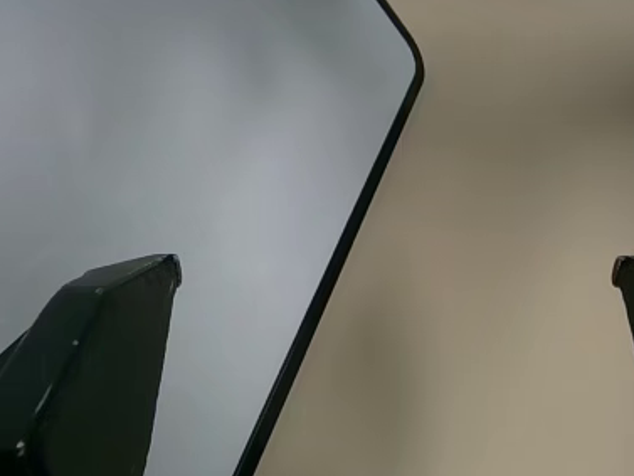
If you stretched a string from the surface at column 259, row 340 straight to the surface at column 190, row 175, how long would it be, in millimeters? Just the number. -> 45
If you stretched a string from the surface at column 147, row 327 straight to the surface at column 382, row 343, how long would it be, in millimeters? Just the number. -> 103
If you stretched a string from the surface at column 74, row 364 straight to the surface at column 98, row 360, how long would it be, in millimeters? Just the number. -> 5
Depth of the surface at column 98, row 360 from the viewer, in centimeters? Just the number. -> 7.2
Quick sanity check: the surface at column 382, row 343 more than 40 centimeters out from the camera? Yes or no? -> No
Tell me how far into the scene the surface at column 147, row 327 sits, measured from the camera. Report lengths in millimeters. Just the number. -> 91
